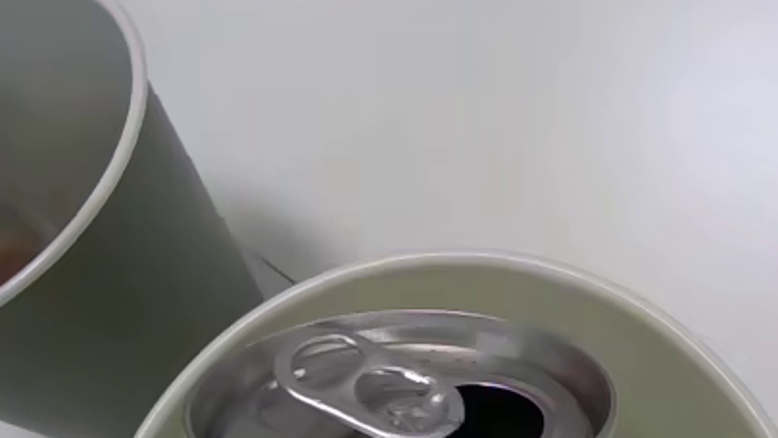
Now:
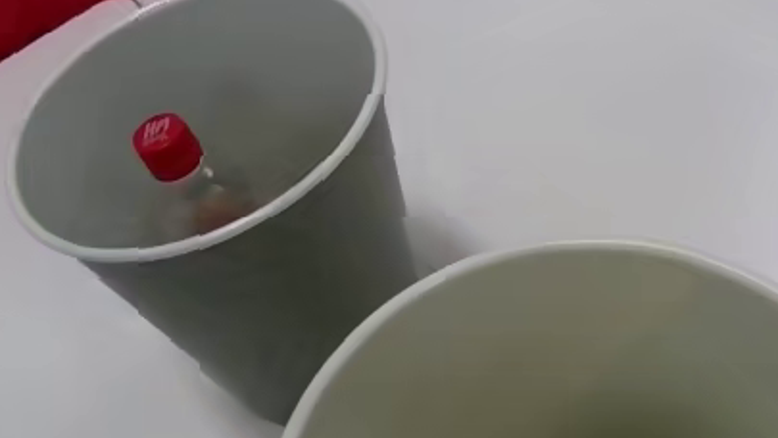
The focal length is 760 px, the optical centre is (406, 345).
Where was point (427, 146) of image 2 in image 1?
[237, 122]
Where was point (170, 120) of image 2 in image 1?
out of view
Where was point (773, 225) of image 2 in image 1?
[604, 161]
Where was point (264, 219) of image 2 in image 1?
[25, 286]
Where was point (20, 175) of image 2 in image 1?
out of view
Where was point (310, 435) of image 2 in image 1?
out of view
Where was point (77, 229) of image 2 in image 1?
out of view
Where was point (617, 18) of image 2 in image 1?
out of view
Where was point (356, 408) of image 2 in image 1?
out of view
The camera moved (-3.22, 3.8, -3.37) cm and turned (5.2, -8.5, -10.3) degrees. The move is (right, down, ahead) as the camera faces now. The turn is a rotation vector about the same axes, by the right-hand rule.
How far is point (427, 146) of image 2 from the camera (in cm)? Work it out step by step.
Same point in image 1: (237, 122)
Lens distortion: small
Corrected for the turn = (237, 122) rotated by (-5.2, 8.5, 10.3) degrees = (389, 183)
Parallax in x = 389 - 427 = -38 px
Pixels from centre = 389 - 406 = -17 px
Depth = (focal length · move right - pixels from centre · move ahead) / parallax = (760 · (-3.22) - (-17) · (-3.37)) / (-38) = (-2447.2 - 57.29) / (-38) = -2504.49 / (-38) = 65.9 cm
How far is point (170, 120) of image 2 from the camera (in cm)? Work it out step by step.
Same point in image 1: out of view, so can't triangulate
Estimated depth ≈ 40.4 cm
